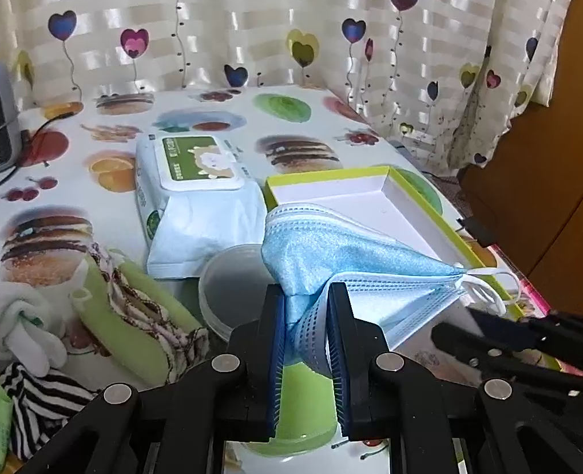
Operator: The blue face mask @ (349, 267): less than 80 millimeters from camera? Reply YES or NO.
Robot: NO.
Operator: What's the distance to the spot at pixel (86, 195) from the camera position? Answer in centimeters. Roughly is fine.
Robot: Roughly 31 centimeters.
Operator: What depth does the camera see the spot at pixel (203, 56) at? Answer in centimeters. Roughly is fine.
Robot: Roughly 54 centimeters.
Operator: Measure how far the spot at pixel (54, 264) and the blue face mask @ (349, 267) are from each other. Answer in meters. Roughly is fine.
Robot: Roughly 0.25 meters.
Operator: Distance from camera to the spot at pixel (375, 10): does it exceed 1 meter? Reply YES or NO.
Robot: NO.
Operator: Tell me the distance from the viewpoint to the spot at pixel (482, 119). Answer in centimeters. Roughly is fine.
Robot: Roughly 83 centimeters.
